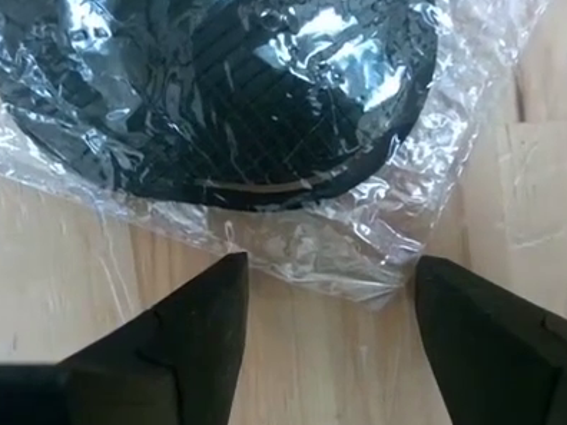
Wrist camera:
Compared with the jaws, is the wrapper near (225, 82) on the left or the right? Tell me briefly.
The wrapper near (225, 82) lies to the gripper's left.

